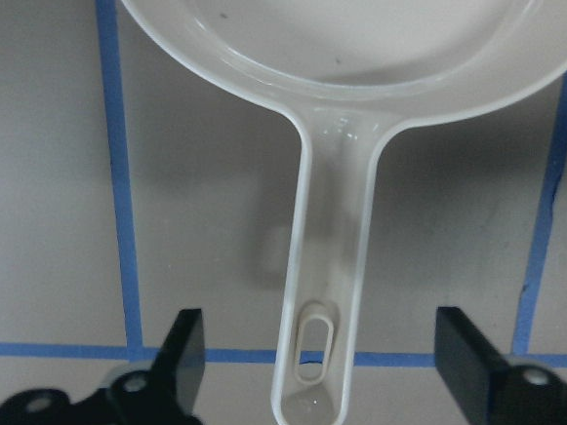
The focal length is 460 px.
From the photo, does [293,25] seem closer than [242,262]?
Yes

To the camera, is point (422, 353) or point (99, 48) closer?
point (99, 48)

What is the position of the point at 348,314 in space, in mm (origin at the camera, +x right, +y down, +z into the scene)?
(27, 42, 187)

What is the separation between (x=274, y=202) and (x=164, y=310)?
9.4cm

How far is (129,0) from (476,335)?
16.6 cm

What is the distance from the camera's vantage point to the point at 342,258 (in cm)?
19.0

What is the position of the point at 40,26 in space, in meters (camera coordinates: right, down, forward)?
(-0.122, -0.094, 0.229)

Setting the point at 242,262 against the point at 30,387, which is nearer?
the point at 242,262

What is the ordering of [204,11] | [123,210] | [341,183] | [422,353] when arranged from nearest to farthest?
[341,183] < [204,11] < [123,210] < [422,353]

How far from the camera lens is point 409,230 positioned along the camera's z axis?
258 mm

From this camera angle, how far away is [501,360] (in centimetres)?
11.3

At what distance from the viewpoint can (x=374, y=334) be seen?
0.277 meters

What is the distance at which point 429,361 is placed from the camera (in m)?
0.282

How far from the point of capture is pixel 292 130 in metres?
0.243

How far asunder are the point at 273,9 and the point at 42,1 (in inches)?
4.54

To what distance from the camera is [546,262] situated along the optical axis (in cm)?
26.3

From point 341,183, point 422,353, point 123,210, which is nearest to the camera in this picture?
point 341,183

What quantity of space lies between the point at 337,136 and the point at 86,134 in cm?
14.0

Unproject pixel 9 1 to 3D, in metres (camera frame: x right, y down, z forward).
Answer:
(-0.136, -0.105, 0.226)

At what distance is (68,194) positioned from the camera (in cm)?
25.4

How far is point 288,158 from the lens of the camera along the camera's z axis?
0.811 feet

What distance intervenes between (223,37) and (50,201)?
13.2 cm

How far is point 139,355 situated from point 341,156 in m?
0.184
